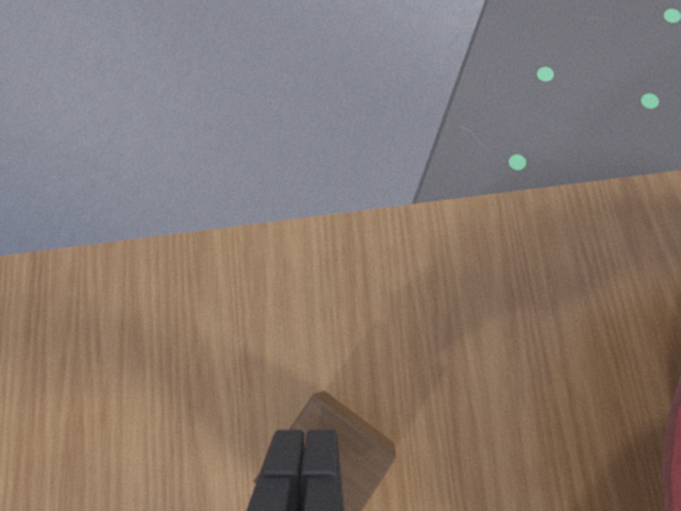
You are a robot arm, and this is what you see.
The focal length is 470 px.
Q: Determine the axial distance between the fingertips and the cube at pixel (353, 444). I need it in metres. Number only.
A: 0.017
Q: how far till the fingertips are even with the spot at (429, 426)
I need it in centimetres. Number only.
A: 4.8
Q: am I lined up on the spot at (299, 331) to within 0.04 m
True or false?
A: true
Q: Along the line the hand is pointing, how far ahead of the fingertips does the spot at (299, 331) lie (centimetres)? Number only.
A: 6.7
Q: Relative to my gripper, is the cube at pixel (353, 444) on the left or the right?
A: right
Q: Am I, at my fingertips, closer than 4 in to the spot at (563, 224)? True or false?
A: false
